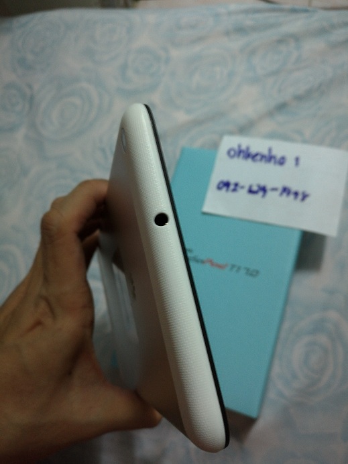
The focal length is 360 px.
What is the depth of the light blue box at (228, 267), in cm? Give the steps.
Endpoints: (190, 147), (255, 418)
Actual size ≈ 24.7 cm
Apparent size = √((255 − 190)² + (418 − 147)²) = 279 px
Distance = focal length × actual size ÷ apparent size = 360 × 24.7 ÷ 279 = 31.9 cm
